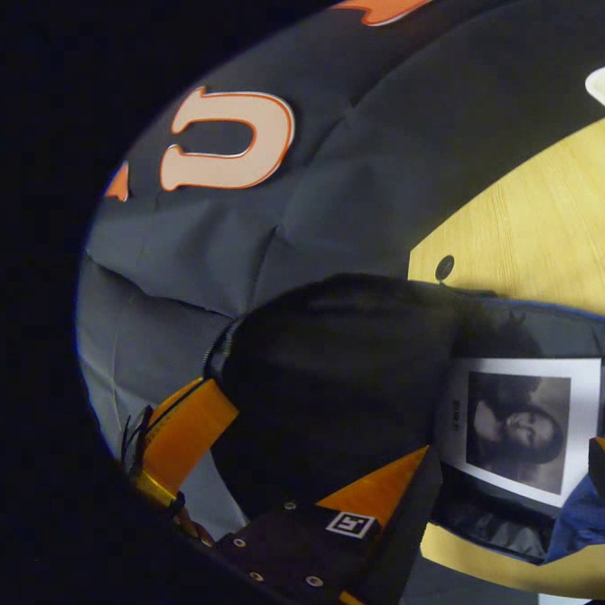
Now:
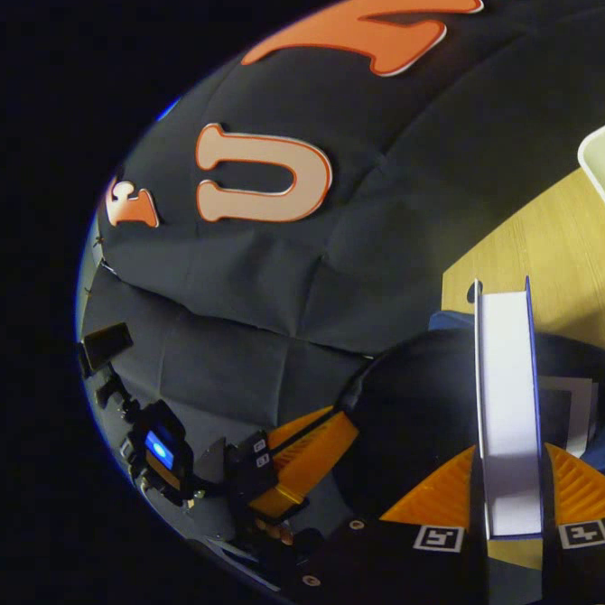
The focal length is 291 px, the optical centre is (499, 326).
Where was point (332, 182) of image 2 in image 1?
[293, 140]
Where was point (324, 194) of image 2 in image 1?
[283, 154]
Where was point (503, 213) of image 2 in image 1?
[482, 180]
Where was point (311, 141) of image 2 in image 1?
[280, 94]
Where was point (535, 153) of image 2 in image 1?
[525, 111]
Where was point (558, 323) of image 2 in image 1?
[548, 300]
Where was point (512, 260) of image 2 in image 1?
[490, 230]
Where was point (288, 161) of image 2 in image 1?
[252, 117]
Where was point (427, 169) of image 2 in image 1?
[400, 122]
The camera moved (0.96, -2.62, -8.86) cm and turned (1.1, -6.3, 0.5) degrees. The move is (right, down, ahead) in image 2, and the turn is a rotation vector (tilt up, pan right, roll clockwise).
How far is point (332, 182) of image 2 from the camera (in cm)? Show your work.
Same point in image 1: (293, 140)
Lens distortion: too large to triangulate
Depth by eye ≈ 37.9 cm
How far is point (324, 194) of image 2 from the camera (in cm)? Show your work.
Same point in image 1: (283, 154)
Lens distortion: too large to triangulate
Depth by eye ≈ 39.9 cm
